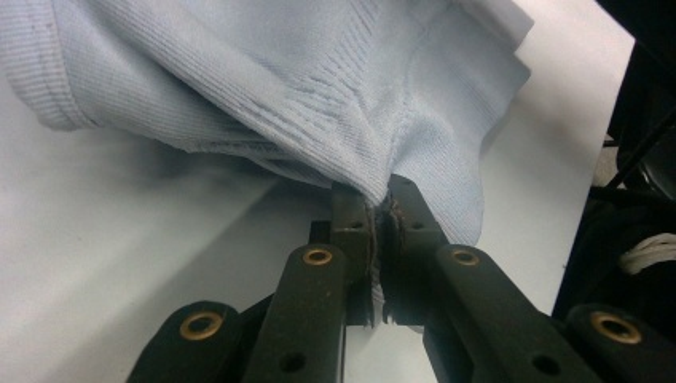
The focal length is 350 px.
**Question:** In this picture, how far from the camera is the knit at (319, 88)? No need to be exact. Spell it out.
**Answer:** ten centimetres

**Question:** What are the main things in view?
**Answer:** Pale blue cloth, black gripper, white surface

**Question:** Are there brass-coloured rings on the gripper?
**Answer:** Yes, there are

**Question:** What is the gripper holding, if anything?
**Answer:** The gripper is pinching a pale blue ribbed cloth between its jaws.

